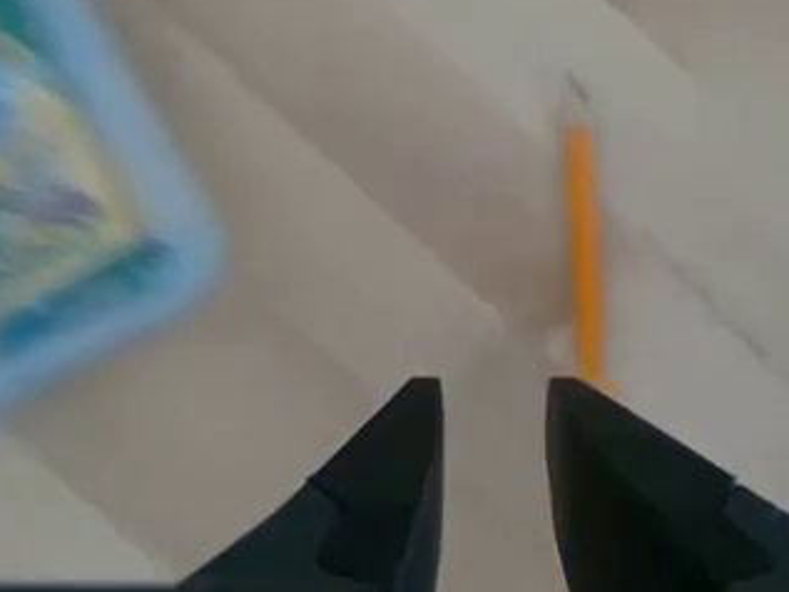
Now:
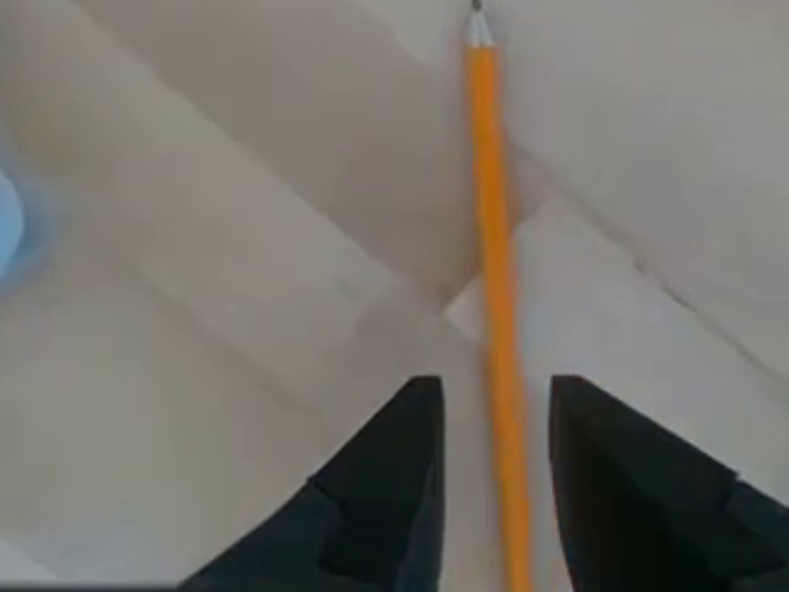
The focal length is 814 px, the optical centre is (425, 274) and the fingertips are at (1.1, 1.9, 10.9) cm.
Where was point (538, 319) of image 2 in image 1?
[623, 356]
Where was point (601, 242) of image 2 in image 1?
[683, 292]
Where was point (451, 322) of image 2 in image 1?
[550, 358]
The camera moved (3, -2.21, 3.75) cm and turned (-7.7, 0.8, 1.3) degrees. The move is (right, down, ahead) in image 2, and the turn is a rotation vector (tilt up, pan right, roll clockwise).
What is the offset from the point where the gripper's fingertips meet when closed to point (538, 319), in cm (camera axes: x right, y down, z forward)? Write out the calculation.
Same point in image 1: (623, 356)
Lens distortion: small
With the camera's turn undone = (623, 356) rotated by (7.7, -0.8, -1.3) degrees = (611, 242)
Parallax in y = 242 - 319 = -77 px
Pixels from centre = 242 - 274 = -32 px
Depth = (focal length * move down - pixels from centre * move ahead) / parallax = (814 * (-2.21) - (-32) * 3.75) / (-77) = (-1798.94 - (-120)) / (-77) = -1678.94 / (-77) = 21.8 cm
Right of the camera = (x - centre x) * depth / focal length = (538 - 425) * 21.8 / 814 = 3.0 cm
Down from the camera = (y - centre y) * depth / focal length = (319 - 274) * 21.8 / 814 = 1.2 cm
From the fingertips = (right, down, depth) - fingertips = (3.0, 1.2, 21.8) - (1.1, 1.9, 10.9) = (1.9, -0.7, 10.9) cm
Would closing now pinch that exact spot? no
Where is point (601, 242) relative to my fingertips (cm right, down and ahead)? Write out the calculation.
Same point in image 1: (683, 292)
Lens distortion: small
With the camera's turn undone = (683, 292) rotated by (7.7, -0.8, -1.3) degrees = (671, 177)
Parallax in x = 671 - 601 = 70 px
Pixels from centre = 671 - 425 = 246 px
Depth = (focal length * move right - pixels from centre * move ahead) / parallax = (814 * 3 - 246 * 3.75) / 70 = (2442 - 922.5) / 70 = 1519.5 / 70 = 21.7 cm
Right of the camera = (x - centre x) * depth / focal length = (601 - 425) * 21.7 / 814 = 4.7 cm
Down from the camera = (y - centre y) * depth / focal length = (242 - 274) * 21.7 / 814 = -0.9 cm
From the fingertips = (right, down, depth) - fingertips = (4.7, -0.9, 21.7) - (1.1, 1.9, 10.9) = (3.6, -2.8, 10.8) cm
Would closing now pinch that exact spot? no
